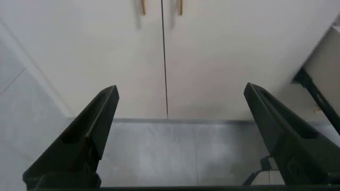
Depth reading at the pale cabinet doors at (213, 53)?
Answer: 493 mm
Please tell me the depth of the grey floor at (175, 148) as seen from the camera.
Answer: 809 mm
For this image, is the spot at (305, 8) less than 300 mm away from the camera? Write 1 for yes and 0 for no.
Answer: 0
